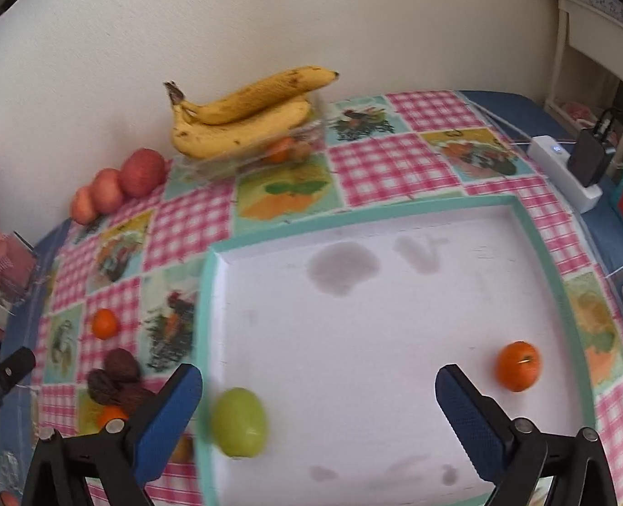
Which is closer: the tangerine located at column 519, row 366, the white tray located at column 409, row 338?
tangerine
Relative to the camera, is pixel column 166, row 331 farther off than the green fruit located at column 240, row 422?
yes
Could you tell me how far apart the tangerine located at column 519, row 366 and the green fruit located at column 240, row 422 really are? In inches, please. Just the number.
7.2
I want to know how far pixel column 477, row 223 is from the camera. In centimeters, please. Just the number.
22.3
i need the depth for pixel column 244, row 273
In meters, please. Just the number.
0.245
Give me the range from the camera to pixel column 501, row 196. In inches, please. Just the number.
8.0
